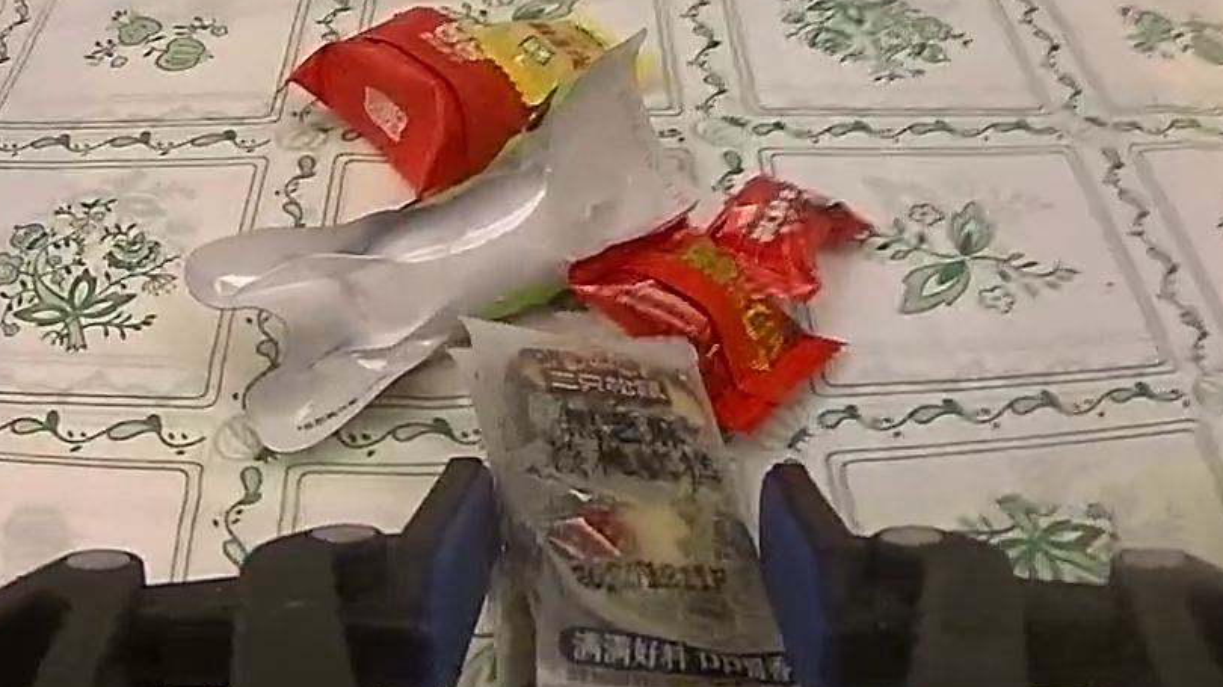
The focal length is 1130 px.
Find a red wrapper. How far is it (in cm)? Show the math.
Position in the image: (776, 228)
Edges: (738, 190), (818, 259)
Size in pixels = sqrt((818 - 738)^2 + (259 - 190)^2) = 106 px
True size: about 2.1 cm
Depth = focal length * true size / size in pixels = 1130 * 2.1 / 106 = 22.4 cm
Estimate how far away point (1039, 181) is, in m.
0.26
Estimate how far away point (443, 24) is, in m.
0.26
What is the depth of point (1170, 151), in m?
0.27
